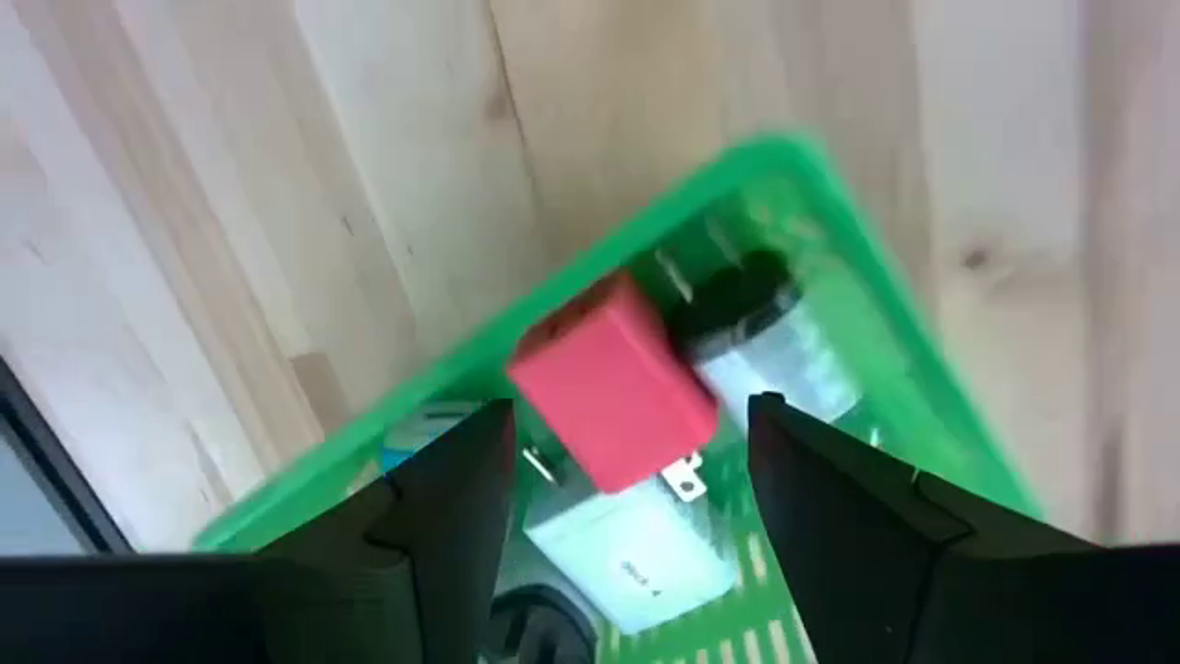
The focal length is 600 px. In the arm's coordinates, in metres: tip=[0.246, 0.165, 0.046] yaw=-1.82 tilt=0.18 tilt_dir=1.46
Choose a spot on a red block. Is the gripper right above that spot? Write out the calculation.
Red block: at (613, 406)
Where the gripper would land: (653, 382)
Offset right in the picture: about -0.009 m
Offset up in the picture: about -0.006 m
Picture right, in the arm's axes = (cos(yaw), sin(yaw)) = (cos(-1.82), sin(-1.82)) = (-0.247, -0.969)
Picture up, in the arm's axes = (-sin(yaw), cos(yaw)) = (0.969, -0.247)
Move = offset right * picture right + offset up * picture up = -0.009 * (-0.247, -0.969) + (-0.006) * (0.969, -0.247) = (-0.004, 0.010) m
Target = tip + move = (0.246, 0.165) + (-0.004, 0.010) = (0.242, 0.175) m
Distance to move = sqrt((-0.004)^2 + 0.010^2) = 0.011 m
Lined up (within 0.02 m)? 0.011 < 0.02, so yes
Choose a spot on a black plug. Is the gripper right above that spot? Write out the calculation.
Black plug: at (738, 297)
Where the gripper would land: (653, 382)
Offset right in the picture: about 0.017 m
Offset up in the picture: about 0.015 m
Picture right, in the arm's axes = (cos(yaw), sin(yaw)) = (cos(-1.82), sin(-1.82)) = (-0.247, -0.969)
Picture up, in the arm's axes = (-sin(yaw), cos(yaw)) = (0.969, -0.247)
Move = offset right * picture right + offset up * picture up = 0.017 * (-0.247, -0.969) + 0.015 * (0.969, -0.247) = (0.010, -0.020) m
Target = tip + move = (0.246, 0.165) + (0.010, -0.020) = (0.256, 0.145) m
Distance to move = sqrt(0.010^2 + (-0.020)^2) = 0.022 m
Lined up (within 0.02 m)? 0.022 >= 0.02, so no
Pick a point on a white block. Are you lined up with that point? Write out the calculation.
White block: at (637, 557)
Where the gripper would land: (653, 382)
Offset right in the picture: about -0.003 m
Offset up in the picture: about -0.054 m
Picture right, in the arm's axes = (cos(yaw), sin(yaw)) = (cos(-1.82), sin(-1.82)) = (-0.247, -0.969)
Picture up, in the arm's axes = (-sin(yaw), cos(yaw)) = (0.969, -0.247)
Move = offset right * picture right + offset up * picture up = -0.003 * (-0.247, -0.969) + (-0.054) * (0.969, -0.247) = (-0.052, 0.016) m
Target = tip + move = (0.246, 0.165) + (-0.052, 0.016) = (0.194, 0.181) m
Distance to move = sqrt((-0.052)^2 + 0.016^2) = 0.054 m
Lined up (within 0.02 m)? 0.054 >= 0.02, so no
